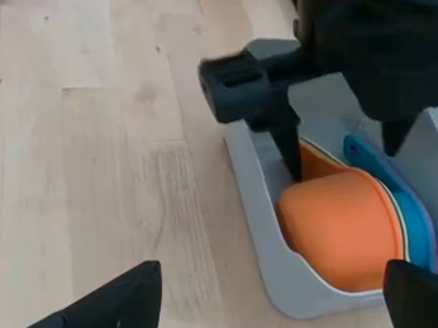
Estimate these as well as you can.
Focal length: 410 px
Input: Estimate how much forward motion is left before the fingertips come level with the measuring cups at pixel (345, 235).
Output: 0.129 m.
Input: Ignoring left-right and up-down, how far ahead of the fingers along the tool axis is the basket at pixel (271, 241)?
Output: 0.144 m.
Input: Should the TCP slide left or right to align with the measuring cups at pixel (345, 235)?
Output: Right.
Input: In which lateral direction, left or right, does the basket at pixel (271, 241) sit relative to the gripper?
Output: Right.
